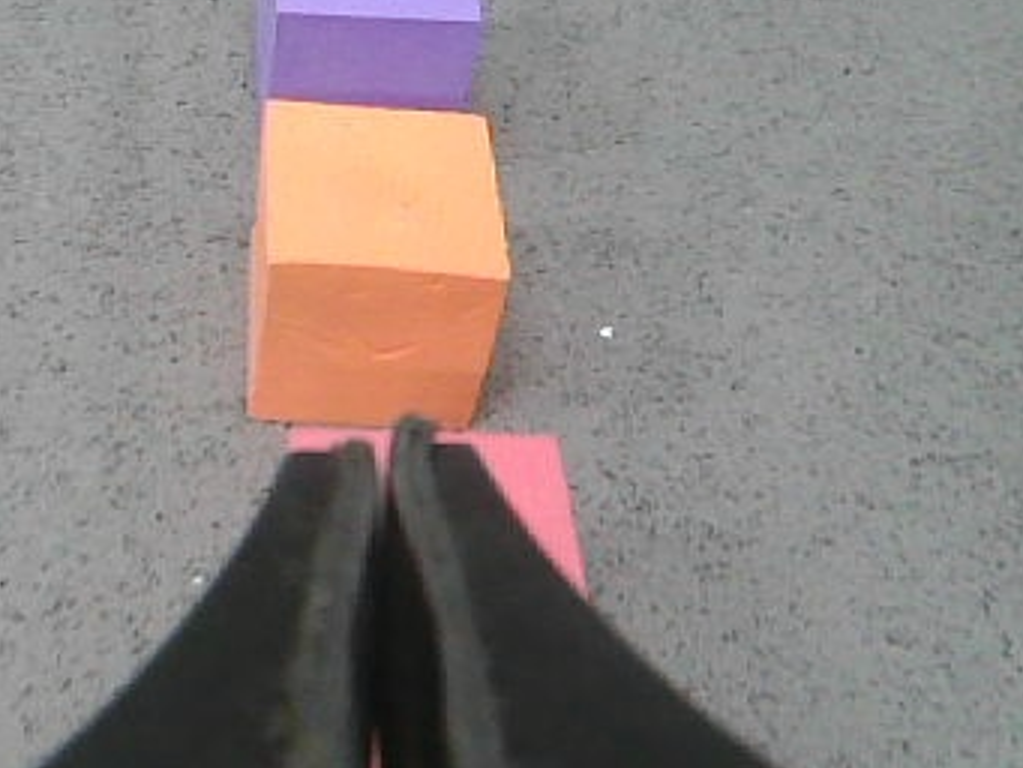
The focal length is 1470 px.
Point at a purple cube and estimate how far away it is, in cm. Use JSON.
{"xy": [370, 1], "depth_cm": 42.6}
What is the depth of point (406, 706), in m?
0.097
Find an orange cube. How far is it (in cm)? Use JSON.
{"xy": [379, 277], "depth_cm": 34.9}
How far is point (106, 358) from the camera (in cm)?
39.7
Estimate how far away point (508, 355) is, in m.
0.416
